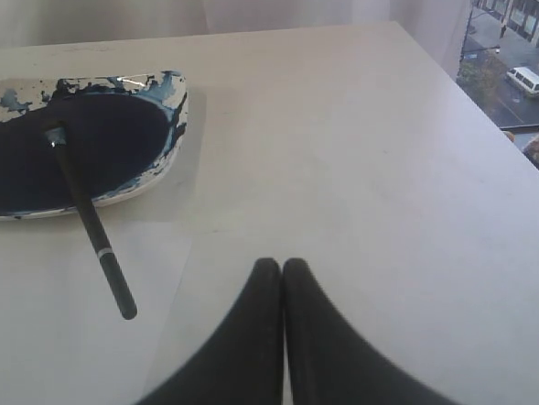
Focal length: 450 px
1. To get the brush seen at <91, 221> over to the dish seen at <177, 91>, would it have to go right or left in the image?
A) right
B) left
A
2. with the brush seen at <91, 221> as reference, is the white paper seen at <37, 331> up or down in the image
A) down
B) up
A
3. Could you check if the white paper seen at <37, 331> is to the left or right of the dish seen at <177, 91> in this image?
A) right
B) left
B
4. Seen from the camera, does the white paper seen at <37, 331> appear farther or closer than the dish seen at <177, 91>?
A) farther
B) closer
B
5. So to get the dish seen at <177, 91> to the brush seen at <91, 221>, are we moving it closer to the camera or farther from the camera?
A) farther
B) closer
B
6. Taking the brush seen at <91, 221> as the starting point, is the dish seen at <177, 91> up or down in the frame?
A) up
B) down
A
